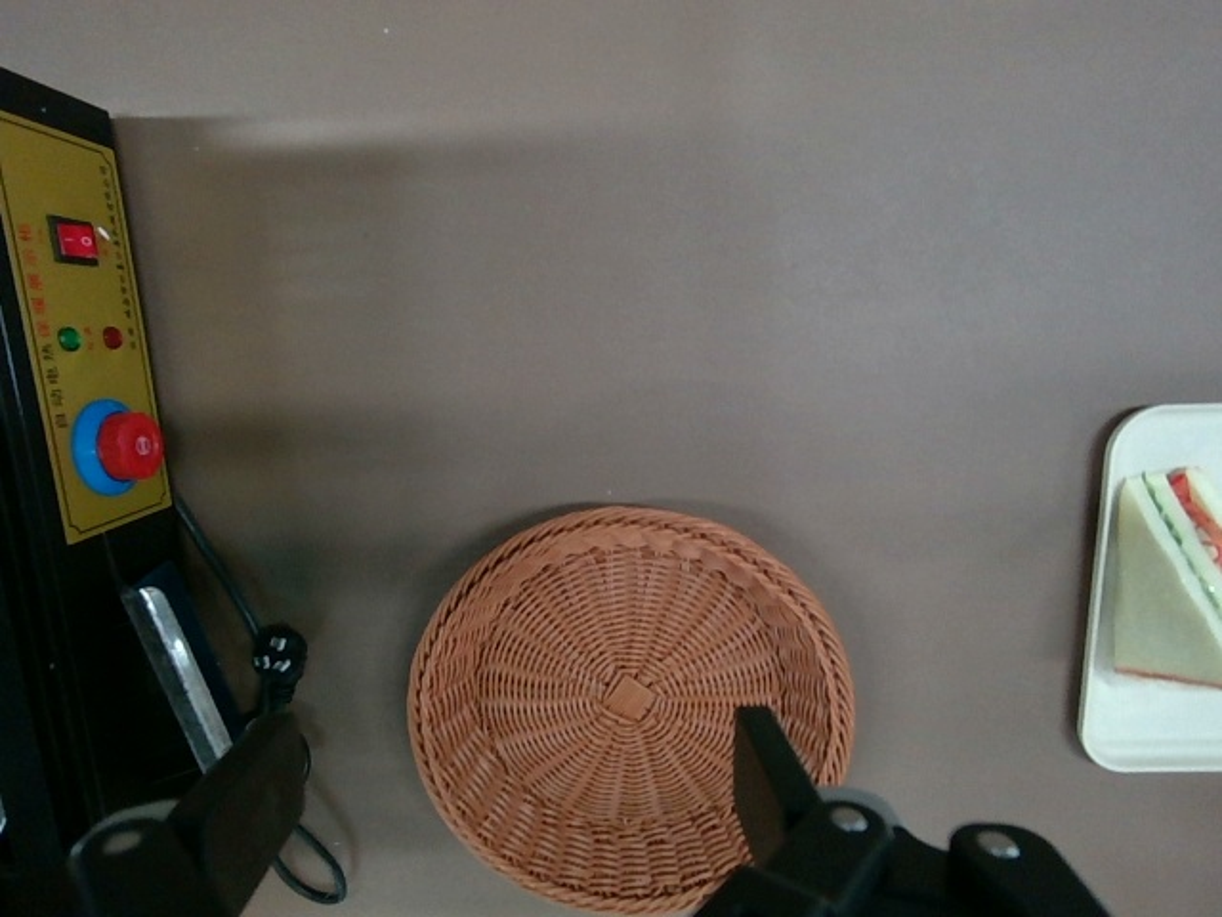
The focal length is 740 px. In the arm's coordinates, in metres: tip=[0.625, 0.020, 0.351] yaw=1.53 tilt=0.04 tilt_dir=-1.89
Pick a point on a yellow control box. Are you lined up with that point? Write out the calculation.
Yellow control box: at (84, 365)
Where the gripper would land: (617, 466)
Gap right in the image ≈ -0.305 m
Gap up in the image ≈ 0.075 m
Image right, in the arm's axes = (cos(yaw), sin(yaw)) = (cos(1.53), sin(1.53)) = (0.041, 0.999)
Image up, in the arm's axes = (-sin(yaw), cos(yaw)) = (-0.999, 0.041)
Move = gap right × image right + gap up × image up = -0.305 × (0.041, 0.999) + 0.075 × (-0.999, 0.041) = (-0.087, -0.302) m
Goal = tip + move = (0.625, 0.020) + (-0.087, -0.302) = (0.538, -0.282) m
Length of the move = √((-0.087)² + (-0.302)²) = 0.314 m
Lined up (within 0.02 m)? 0.314 ≥ 0.02, so no
